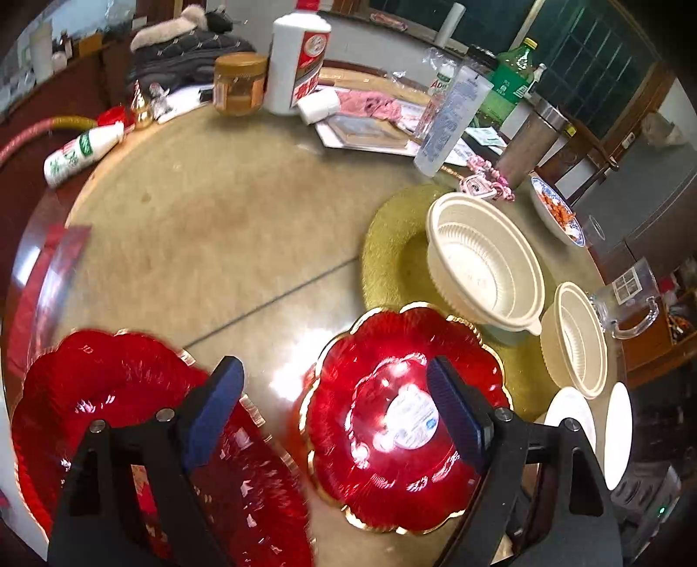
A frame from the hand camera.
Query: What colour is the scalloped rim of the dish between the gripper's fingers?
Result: Gold
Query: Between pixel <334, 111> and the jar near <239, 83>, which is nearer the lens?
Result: The jar near <239, 83>.
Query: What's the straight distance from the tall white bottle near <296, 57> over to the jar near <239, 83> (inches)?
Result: 3.1 in.
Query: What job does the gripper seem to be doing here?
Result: Possibly handling or arranging dishes on a table
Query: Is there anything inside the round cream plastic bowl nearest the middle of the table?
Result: No, it looks empty
